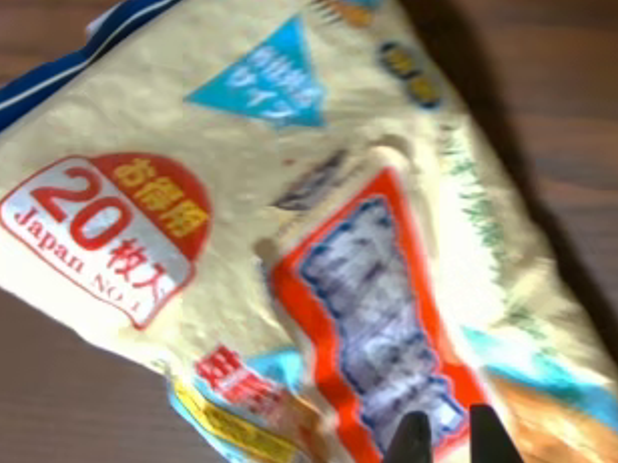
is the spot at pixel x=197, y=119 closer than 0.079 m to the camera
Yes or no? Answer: No
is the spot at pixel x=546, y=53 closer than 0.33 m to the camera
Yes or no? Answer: Yes
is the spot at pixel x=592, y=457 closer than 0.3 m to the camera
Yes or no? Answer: Yes
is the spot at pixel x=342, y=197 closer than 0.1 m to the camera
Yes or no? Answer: No
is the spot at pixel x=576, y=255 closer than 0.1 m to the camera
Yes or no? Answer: No
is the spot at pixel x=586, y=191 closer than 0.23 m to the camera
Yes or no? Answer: Yes
